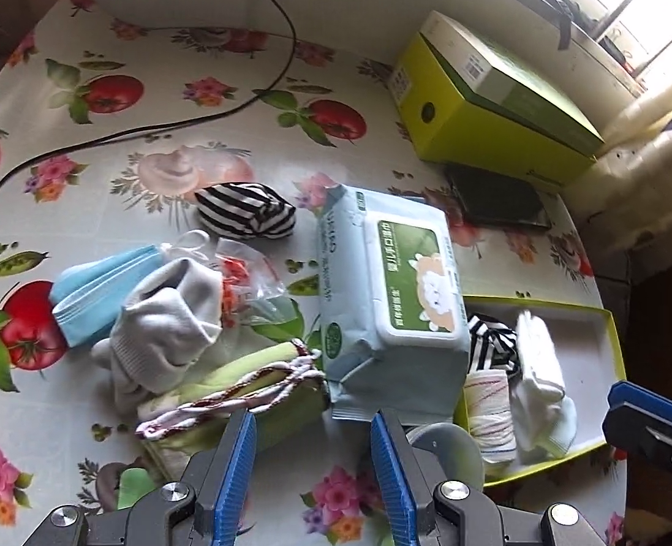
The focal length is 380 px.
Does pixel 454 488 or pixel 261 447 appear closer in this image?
pixel 454 488

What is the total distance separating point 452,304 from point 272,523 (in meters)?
0.189

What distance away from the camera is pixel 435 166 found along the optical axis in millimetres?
418

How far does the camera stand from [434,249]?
0.865 feet

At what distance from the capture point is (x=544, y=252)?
43.2cm

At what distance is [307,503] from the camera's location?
21.7 centimetres

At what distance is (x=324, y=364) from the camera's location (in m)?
0.247

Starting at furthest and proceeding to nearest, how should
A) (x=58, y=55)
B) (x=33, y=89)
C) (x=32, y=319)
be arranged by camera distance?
(x=58, y=55) > (x=33, y=89) > (x=32, y=319)

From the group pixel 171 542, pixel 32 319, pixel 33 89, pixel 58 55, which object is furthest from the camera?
pixel 58 55

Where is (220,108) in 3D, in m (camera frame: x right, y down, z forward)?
(-0.113, -0.172, 0.348)

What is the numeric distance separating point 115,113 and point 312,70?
24.4cm

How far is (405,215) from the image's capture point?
0.277 metres

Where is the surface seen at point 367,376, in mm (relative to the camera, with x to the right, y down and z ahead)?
(20, 64, 228)

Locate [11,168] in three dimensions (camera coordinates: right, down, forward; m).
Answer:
(-0.287, -0.109, 0.236)

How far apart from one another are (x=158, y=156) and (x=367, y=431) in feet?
0.941

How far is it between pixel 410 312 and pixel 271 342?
100mm

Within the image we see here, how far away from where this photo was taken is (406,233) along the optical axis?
0.261 metres

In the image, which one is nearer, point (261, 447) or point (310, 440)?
point (261, 447)

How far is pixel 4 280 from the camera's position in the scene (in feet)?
0.668

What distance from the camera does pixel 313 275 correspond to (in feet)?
0.969

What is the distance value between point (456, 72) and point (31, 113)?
0.430m

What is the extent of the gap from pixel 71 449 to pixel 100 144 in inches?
10.20

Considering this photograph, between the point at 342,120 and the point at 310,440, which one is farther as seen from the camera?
the point at 342,120
